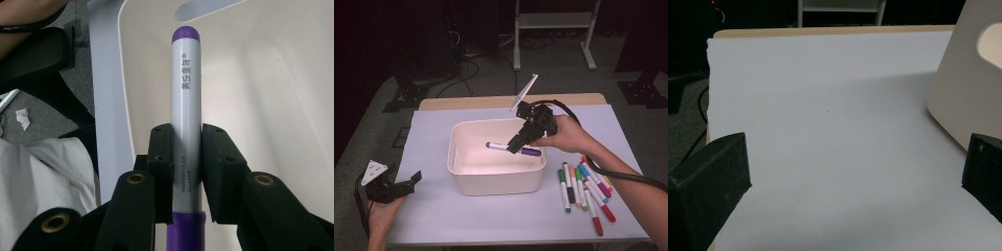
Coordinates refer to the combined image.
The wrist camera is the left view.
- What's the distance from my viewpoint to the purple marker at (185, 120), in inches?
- 3.7 inches
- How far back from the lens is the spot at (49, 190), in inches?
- 15.0 inches
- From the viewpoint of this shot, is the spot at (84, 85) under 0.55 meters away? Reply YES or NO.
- NO
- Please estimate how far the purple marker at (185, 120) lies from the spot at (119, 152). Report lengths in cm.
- 24.7 centimeters
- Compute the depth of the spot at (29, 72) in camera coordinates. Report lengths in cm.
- 37.1 centimeters
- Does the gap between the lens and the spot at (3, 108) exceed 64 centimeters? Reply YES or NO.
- YES
